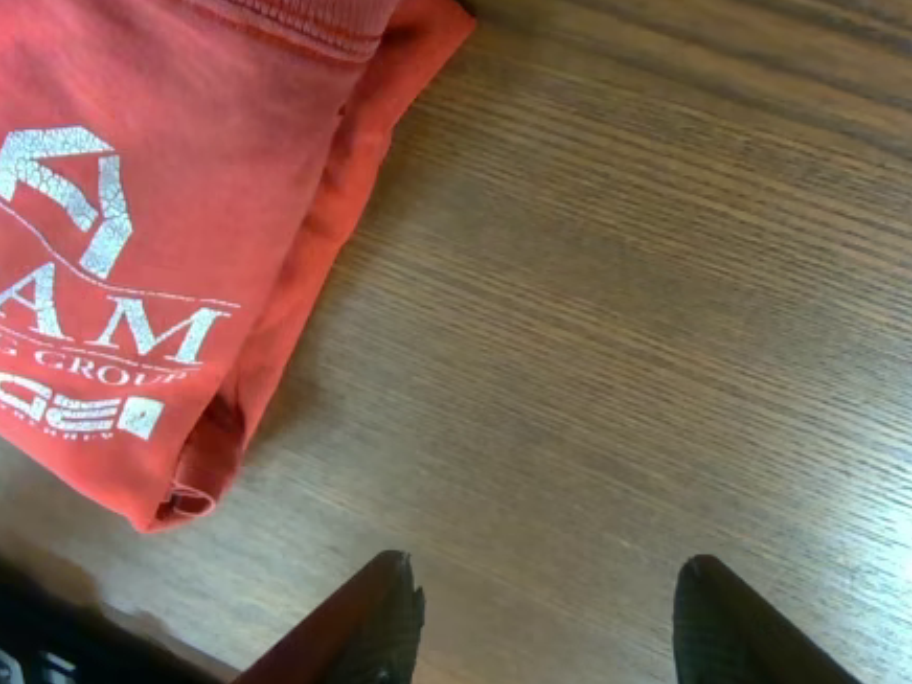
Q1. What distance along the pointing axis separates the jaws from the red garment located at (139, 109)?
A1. About 3.1 inches

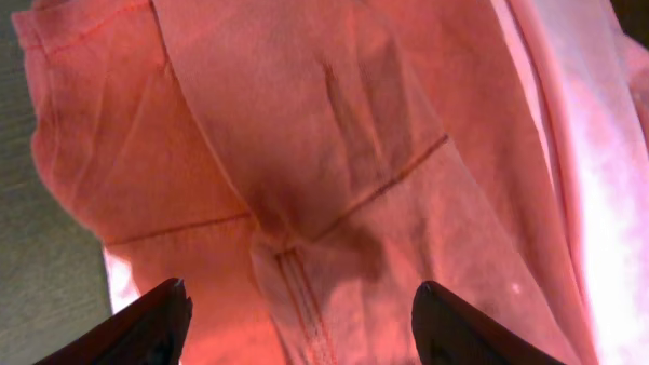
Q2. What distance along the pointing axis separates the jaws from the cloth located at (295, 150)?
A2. About 1.4 inches

